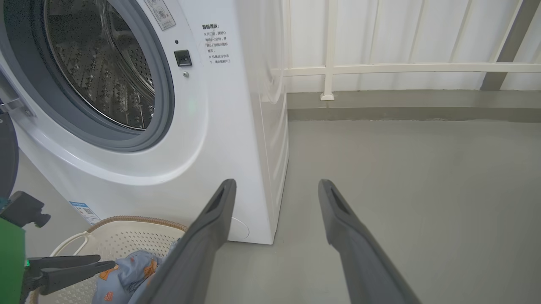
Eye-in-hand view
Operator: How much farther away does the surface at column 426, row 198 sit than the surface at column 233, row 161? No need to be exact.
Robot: 233 millimetres more distance.
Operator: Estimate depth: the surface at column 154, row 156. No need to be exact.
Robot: It's about 419 millimetres away.
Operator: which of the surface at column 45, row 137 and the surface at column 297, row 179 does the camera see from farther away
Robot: The surface at column 297, row 179 lies farther out.
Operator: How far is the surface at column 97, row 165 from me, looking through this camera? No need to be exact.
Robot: The surface at column 97, row 165 sits about 464 millimetres away.
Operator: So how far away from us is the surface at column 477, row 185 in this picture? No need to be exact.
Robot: It's 610 millimetres away.
